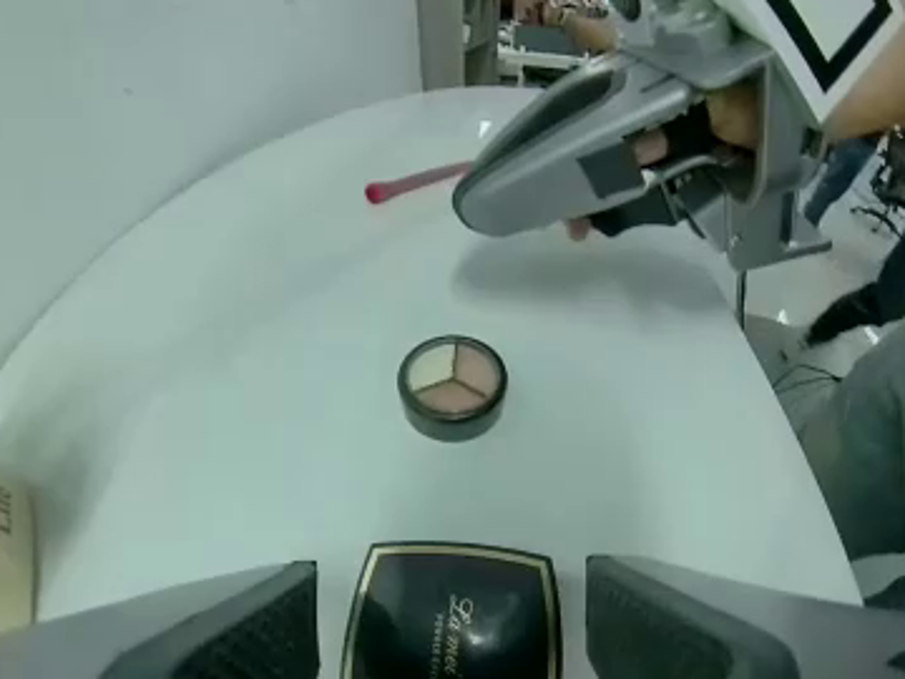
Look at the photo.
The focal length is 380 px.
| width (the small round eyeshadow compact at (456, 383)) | 47 mm |
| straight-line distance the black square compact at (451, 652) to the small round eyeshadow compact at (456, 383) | 103 mm |
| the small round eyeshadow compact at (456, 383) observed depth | 165 mm |
